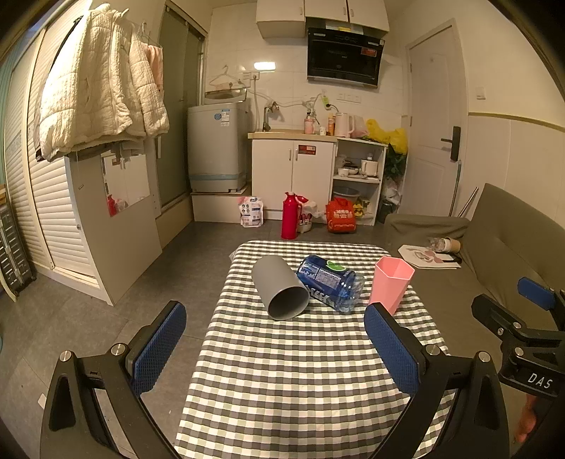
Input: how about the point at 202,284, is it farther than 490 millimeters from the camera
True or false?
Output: true
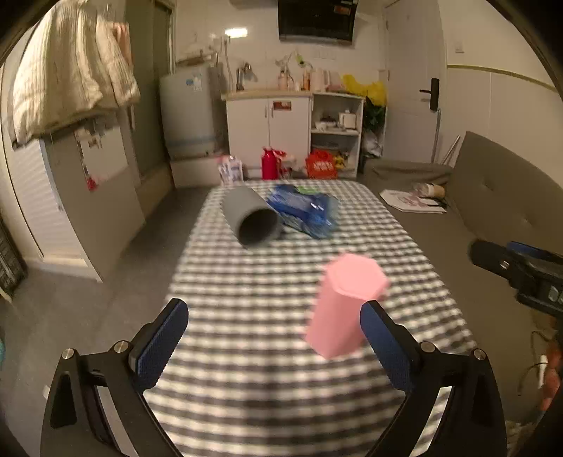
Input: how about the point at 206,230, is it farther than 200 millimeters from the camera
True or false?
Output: true
